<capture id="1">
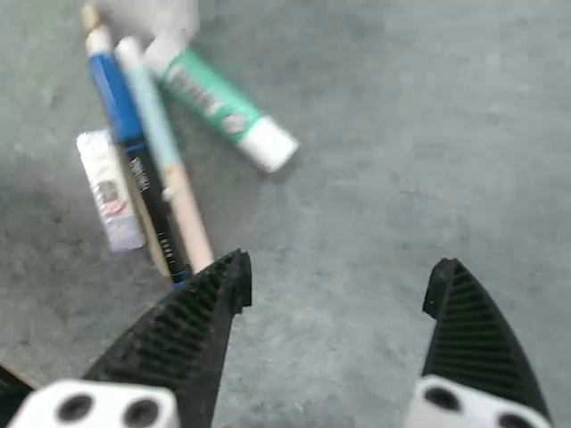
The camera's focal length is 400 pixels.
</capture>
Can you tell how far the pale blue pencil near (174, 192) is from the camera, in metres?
~0.199m
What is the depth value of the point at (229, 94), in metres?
~0.189m
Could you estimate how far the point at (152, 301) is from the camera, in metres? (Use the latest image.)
~0.219m
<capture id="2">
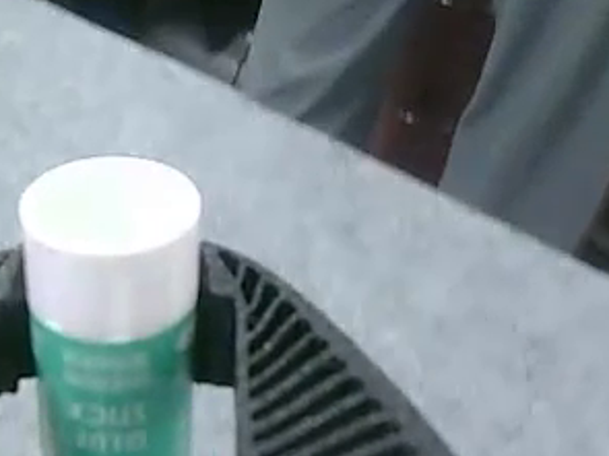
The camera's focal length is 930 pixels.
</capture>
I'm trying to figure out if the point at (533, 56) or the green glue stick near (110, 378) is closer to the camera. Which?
The green glue stick near (110, 378)
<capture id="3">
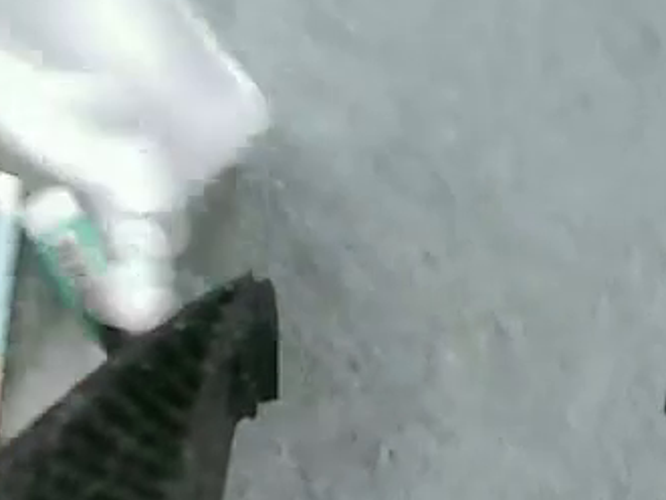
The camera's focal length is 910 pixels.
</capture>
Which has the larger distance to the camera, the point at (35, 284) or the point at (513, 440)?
The point at (513, 440)
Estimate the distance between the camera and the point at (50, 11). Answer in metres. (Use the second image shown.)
~0.614m
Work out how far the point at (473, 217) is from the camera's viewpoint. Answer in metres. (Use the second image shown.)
~0.536m
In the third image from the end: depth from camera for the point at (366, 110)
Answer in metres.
~0.207m
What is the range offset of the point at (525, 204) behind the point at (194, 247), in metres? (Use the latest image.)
~0.055m
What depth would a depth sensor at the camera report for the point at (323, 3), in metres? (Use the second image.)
~0.834m
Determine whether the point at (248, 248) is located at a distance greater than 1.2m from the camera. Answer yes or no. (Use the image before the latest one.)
No
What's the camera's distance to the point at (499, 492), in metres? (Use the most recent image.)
~0.363m
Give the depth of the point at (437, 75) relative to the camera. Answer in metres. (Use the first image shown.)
~0.205m
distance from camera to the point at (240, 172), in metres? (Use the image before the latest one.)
~0.528m
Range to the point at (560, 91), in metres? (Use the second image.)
~0.788m
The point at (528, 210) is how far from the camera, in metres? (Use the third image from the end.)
~0.217m
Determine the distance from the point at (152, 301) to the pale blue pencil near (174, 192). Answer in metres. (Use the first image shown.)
~0.064m
